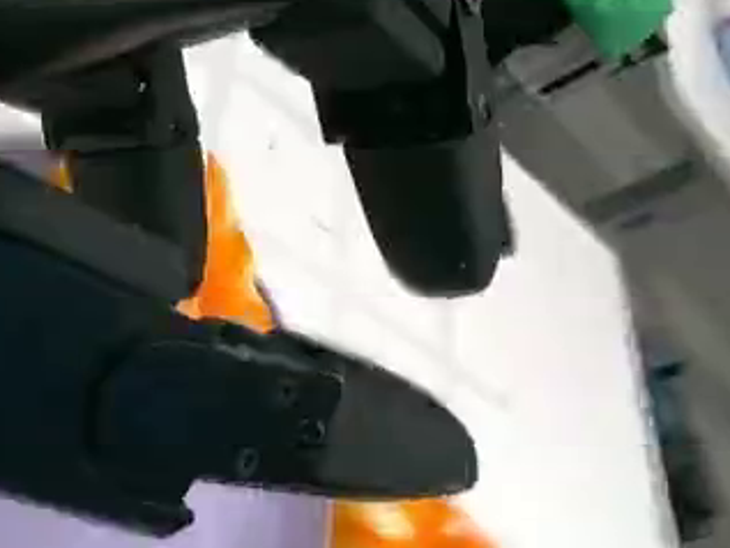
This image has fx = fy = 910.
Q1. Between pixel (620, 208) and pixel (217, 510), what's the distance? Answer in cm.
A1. 100.1

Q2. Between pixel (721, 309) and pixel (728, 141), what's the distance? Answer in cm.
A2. 169.6

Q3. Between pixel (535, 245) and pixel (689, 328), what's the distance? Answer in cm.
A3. 179.2

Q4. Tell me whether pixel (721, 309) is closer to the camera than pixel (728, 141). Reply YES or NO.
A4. NO.

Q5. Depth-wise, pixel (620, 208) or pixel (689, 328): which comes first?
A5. pixel (620, 208)

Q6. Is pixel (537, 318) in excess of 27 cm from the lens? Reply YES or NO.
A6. YES.

